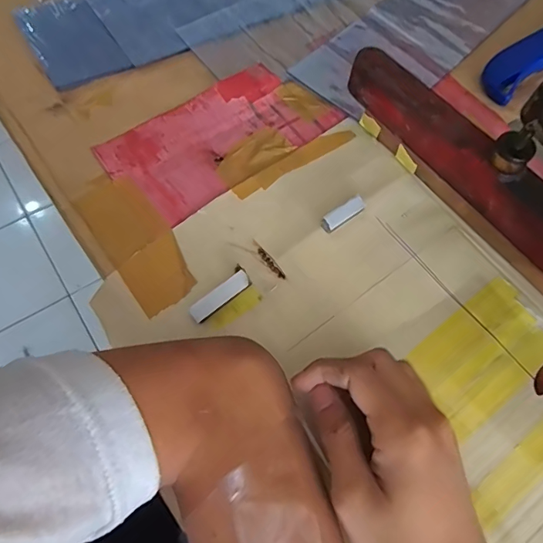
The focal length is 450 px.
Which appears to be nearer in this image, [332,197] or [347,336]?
[347,336]

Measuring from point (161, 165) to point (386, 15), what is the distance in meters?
0.266

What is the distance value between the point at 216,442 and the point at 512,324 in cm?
22.2

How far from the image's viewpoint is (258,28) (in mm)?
416

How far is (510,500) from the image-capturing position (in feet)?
0.874

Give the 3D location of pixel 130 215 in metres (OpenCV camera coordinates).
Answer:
(-0.103, -0.041, 0.327)

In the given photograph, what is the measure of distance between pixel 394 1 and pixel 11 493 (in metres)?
0.491

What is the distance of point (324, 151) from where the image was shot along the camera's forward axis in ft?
1.187

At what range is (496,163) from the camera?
274 millimetres

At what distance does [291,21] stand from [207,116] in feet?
0.460

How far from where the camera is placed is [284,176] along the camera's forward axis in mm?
348

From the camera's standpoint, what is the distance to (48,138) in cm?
36.1

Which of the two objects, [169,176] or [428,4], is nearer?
[169,176]

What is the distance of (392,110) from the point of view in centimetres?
31.7

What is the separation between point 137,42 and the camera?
0.395 meters

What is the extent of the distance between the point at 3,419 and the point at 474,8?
1.711 feet

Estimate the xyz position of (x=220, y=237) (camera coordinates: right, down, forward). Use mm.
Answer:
(-36, -24, 319)

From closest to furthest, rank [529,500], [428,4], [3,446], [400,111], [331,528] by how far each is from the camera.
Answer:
[3,446] < [331,528] < [529,500] < [400,111] < [428,4]

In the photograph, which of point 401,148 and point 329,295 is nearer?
point 329,295

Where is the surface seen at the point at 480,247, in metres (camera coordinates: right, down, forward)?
(0.156, -0.018, 0.336)

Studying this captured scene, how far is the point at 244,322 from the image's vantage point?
0.979ft

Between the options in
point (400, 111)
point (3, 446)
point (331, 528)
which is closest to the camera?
point (3, 446)

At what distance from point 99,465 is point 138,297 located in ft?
0.458
